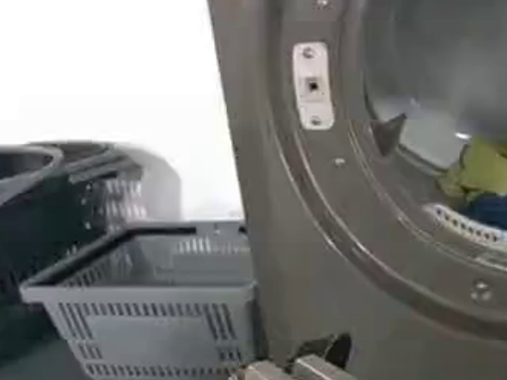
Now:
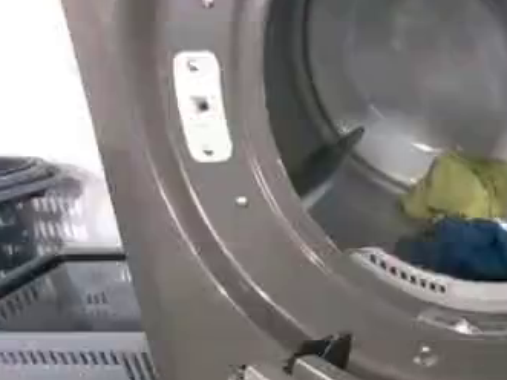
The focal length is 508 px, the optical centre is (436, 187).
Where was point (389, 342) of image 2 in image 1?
[453, 279]
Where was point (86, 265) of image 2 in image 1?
[153, 237]
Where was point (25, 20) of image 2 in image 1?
[99, 19]
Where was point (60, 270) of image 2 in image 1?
[133, 241]
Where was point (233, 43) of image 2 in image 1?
[340, 36]
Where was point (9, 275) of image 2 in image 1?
[92, 245]
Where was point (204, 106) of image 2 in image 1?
[314, 86]
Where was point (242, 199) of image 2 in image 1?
[341, 161]
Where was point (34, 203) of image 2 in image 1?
[107, 183]
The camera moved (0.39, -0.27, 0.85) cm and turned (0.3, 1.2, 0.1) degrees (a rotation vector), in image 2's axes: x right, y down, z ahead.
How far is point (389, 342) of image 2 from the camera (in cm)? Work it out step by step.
Match in image 1: (453, 279)
Lens distortion: small
Without the rotation = (453, 279) rotated by (-0.3, -1.2, -0.1) degrees = (443, 282)
Parallax in y = 282 − 342 = -60 px
Pixels from centre = 282 − 187 = 95 px
Depth = (focal length × move down − pixels from centre × move ahead) / parallax = (508 × (-0.27) − 95 × 0.85) / (-60) = (-137.16 − 80.75) / (-60) = -217.91 / (-60) = 3.6 cm
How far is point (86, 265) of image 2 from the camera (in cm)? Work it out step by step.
Match in image 1: (153, 237)
Lens distortion: small
Without the rotation = (153, 237) rotated by (-0.3, -1.2, -0.1) degrees = (139, 241)
Parallax in x = 139 − 86 = 53 px
Pixels from centre = 139 − 436 = -297 px
Depth = (focal length × move right − pixels from centre × move ahead) / parallax = (508 × 0.39 − (-297) × 0.85) / 53 = (198.12 − (-252.45)) / 53 = 450.57 / 53 = 8.5 cm
